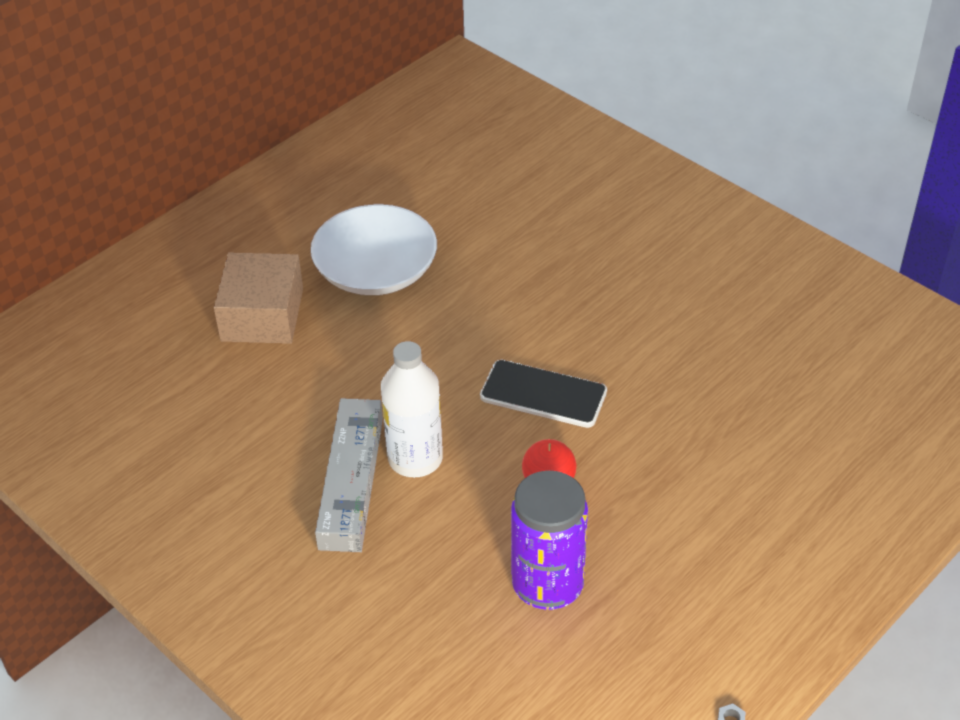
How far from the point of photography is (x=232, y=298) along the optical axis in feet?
6.044

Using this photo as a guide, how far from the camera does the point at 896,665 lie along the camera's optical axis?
7.604 ft

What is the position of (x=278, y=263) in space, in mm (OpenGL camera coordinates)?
(-254, 122, -1885)

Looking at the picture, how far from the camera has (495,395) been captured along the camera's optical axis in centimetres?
179.4

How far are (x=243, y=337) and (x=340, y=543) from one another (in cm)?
35.4

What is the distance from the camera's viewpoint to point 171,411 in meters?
1.797

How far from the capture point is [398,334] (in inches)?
73.99

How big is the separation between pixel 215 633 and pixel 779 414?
27.59 inches

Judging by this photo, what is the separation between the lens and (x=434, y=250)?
6.313 feet

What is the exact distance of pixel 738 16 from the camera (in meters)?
3.541

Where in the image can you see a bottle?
(411, 413)

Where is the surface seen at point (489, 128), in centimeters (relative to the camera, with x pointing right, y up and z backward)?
(1.4, 33.5, -216.4)

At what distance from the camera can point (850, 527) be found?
165.9 centimetres

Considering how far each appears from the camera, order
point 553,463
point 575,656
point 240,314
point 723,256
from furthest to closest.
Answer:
point 723,256 > point 240,314 > point 553,463 > point 575,656

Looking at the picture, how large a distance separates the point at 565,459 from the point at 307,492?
0.298 meters

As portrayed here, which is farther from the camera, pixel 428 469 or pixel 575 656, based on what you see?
pixel 428 469

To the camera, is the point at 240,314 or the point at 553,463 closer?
the point at 553,463

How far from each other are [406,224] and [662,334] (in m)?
0.375
